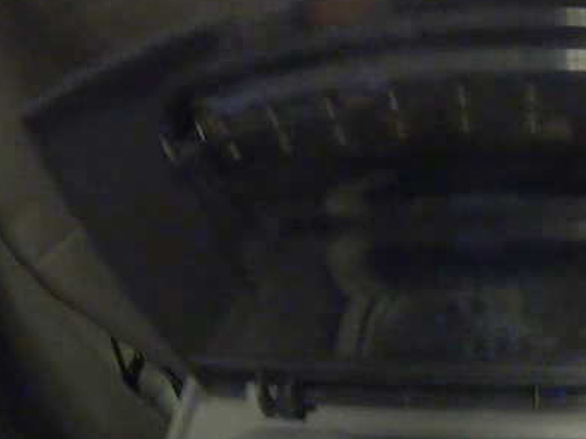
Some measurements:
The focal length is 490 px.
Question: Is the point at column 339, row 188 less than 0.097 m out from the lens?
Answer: no

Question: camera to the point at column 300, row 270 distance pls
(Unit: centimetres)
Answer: around 21.2 cm

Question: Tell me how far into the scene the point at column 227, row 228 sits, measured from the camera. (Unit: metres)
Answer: around 0.209 m

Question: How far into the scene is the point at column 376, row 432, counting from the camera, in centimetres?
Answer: around 25.5 cm

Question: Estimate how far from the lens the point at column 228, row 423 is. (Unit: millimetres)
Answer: around 294 mm

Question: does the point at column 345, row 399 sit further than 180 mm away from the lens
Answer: yes

